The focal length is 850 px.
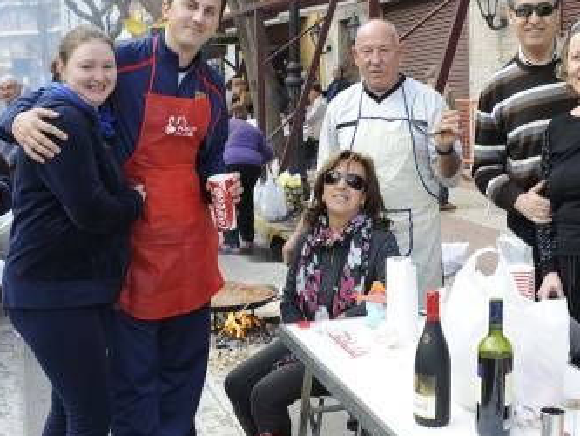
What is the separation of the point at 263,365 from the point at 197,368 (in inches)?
14.5

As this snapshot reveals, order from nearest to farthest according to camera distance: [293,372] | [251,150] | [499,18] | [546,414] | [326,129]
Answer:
[546,414]
[293,372]
[326,129]
[251,150]
[499,18]

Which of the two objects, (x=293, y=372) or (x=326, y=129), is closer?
(x=293, y=372)

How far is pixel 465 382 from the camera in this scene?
2194mm

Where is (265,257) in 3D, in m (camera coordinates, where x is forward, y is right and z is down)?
(9.11, -0.25, 0.41)

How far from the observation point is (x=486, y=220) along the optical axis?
35.3 feet

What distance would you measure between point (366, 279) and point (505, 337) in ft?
4.44

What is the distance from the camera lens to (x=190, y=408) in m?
3.36

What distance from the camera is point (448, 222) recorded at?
10734mm

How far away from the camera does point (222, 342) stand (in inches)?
226

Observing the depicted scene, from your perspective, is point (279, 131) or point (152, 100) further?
point (279, 131)

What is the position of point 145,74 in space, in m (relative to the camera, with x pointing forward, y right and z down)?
(3.05, -0.51, -0.51)

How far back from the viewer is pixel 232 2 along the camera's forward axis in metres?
12.5

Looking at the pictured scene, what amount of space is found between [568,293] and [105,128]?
66.4 inches

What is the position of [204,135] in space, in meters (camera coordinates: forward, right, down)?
(3.20, -0.32, -0.31)

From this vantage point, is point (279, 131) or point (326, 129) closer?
point (326, 129)

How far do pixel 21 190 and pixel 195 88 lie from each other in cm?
75

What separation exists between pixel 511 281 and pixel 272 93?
10054mm

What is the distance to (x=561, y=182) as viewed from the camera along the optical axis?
287cm

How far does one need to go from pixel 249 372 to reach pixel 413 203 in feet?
3.32

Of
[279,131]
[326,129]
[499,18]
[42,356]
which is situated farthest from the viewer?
[499,18]

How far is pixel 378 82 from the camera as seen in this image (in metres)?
3.80

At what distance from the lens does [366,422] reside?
2.25 metres
